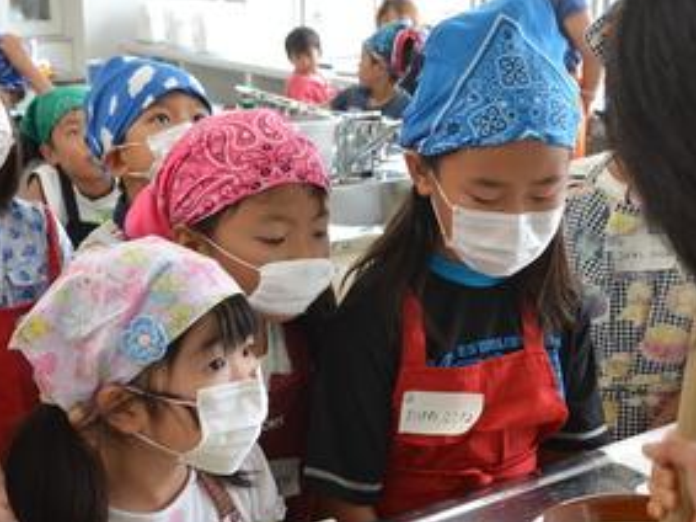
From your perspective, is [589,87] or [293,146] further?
[589,87]

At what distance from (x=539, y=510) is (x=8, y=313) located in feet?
3.46

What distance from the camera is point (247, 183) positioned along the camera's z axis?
1.47 m

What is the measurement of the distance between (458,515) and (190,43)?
6.42 m

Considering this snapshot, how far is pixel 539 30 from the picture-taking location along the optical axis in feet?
4.71

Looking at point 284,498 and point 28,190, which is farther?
point 28,190

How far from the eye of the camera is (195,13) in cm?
727

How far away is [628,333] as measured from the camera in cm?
190

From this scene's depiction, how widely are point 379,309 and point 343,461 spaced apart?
20 centimetres

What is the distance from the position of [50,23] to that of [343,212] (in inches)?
208

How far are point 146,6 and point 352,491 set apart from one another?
6648 mm

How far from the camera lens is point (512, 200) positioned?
138cm

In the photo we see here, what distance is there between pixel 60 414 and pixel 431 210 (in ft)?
1.84

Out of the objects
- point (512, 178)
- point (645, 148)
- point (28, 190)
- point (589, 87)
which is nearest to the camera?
point (645, 148)

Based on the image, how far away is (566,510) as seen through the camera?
1.04 m

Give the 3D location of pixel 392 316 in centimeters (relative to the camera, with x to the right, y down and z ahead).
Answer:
(6, 7, 141)

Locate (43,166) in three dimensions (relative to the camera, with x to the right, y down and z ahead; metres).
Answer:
(-0.72, -0.22, 2.70)

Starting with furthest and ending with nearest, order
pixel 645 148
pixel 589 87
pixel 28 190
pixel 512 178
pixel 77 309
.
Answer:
1. pixel 589 87
2. pixel 28 190
3. pixel 512 178
4. pixel 77 309
5. pixel 645 148

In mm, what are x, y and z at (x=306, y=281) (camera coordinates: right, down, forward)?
(-54, 28, 1481)

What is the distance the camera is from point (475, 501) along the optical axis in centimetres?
124

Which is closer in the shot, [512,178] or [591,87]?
[512,178]

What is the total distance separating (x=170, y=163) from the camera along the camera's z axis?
1.58 meters

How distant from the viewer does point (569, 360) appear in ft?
5.04
